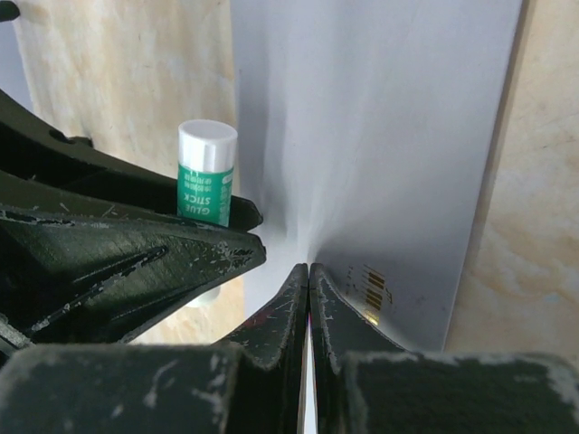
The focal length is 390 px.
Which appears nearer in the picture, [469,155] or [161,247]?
[469,155]

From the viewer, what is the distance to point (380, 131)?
11.4 centimetres

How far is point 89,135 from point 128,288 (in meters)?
0.276

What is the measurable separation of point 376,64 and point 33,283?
13.0 cm

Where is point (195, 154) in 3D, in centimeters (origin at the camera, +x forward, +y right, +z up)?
(13.1, -3.0, 2.1)

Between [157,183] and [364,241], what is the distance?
83mm

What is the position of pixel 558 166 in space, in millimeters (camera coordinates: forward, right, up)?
(79, 58, 11)

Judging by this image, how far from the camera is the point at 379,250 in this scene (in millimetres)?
125

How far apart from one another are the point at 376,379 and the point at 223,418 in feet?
0.042

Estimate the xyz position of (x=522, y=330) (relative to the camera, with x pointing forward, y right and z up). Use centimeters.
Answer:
(9.4, 5.9, -2.9)

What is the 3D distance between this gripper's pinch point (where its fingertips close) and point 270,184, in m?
0.041

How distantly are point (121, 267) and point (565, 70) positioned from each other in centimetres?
13.7

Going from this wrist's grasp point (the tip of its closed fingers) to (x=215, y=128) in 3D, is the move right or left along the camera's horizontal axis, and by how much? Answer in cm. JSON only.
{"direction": "left", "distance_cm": 3.3}

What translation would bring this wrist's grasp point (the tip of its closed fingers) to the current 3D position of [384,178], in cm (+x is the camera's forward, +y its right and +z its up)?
(-3.2, 2.0, 3.3)

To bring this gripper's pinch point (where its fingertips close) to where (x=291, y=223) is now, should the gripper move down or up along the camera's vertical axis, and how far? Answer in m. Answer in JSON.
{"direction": "up", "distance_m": 0.019}

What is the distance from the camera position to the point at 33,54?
0.465 meters

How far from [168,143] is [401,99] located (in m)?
0.165

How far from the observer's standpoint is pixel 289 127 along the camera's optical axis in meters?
0.146

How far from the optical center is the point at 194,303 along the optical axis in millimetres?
162

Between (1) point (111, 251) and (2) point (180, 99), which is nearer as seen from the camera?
(1) point (111, 251)

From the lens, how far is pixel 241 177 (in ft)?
0.594

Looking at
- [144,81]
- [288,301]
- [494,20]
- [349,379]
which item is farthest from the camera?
[144,81]

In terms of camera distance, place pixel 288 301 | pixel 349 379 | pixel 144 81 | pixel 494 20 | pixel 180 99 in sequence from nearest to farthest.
pixel 349 379 → pixel 494 20 → pixel 288 301 → pixel 180 99 → pixel 144 81

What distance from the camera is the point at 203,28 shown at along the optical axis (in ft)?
0.578

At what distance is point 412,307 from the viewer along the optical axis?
11.9 cm

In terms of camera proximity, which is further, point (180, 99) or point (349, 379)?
point (180, 99)

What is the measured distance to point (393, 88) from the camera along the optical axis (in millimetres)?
107
